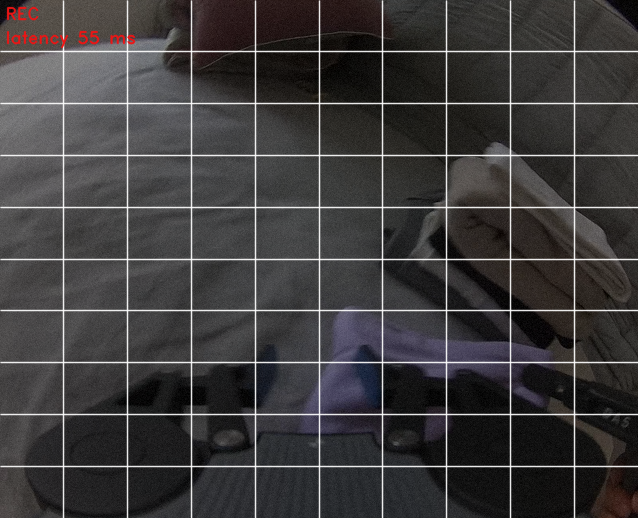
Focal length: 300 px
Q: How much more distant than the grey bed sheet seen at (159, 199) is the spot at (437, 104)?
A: 0.307 meters
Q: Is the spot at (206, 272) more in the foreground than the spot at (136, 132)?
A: yes
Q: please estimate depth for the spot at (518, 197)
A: 0.178 meters
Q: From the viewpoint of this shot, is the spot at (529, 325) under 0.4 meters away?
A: yes
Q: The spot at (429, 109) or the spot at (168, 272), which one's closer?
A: the spot at (168, 272)
